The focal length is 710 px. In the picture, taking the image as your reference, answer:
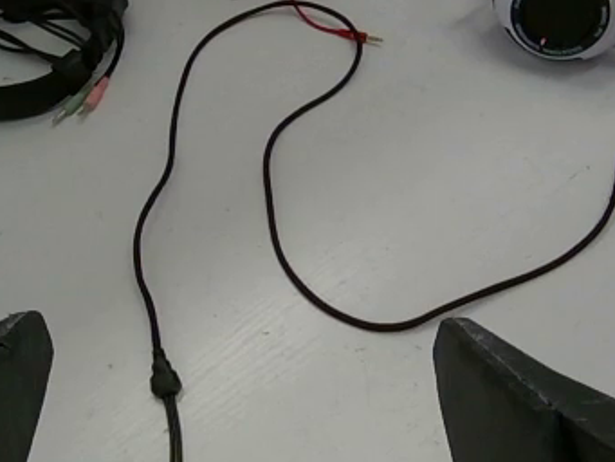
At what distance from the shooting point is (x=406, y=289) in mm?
438

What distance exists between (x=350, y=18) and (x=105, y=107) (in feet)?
0.709

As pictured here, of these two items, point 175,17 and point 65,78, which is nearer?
point 65,78

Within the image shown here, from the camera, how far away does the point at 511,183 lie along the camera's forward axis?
48.6cm

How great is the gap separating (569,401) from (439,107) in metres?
0.455

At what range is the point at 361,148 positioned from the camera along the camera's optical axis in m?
0.510

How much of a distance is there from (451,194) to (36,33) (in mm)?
374

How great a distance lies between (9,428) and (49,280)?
34.2 centimetres

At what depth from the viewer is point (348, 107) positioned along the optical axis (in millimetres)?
536

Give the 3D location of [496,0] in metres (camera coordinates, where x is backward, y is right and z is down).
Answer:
(-0.536, 0.139, -0.170)

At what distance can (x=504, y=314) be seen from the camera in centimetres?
42.5

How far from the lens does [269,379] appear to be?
0.404 meters

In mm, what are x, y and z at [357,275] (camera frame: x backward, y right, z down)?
(-446, 31, 28)

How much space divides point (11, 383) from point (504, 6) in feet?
1.595

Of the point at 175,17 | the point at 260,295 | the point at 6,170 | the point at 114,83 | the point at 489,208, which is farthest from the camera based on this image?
the point at 175,17

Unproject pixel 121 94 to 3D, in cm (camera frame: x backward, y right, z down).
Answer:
(-55.4, -14.7, -10.7)

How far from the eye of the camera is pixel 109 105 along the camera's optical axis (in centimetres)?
54.7

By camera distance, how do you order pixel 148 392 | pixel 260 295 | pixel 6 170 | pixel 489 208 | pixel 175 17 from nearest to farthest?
pixel 148 392, pixel 260 295, pixel 489 208, pixel 6 170, pixel 175 17

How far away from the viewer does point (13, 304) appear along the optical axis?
1.441 feet

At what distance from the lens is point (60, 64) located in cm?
53.0

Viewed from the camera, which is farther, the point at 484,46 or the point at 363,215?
the point at 484,46

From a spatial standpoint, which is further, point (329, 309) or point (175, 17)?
point (175, 17)
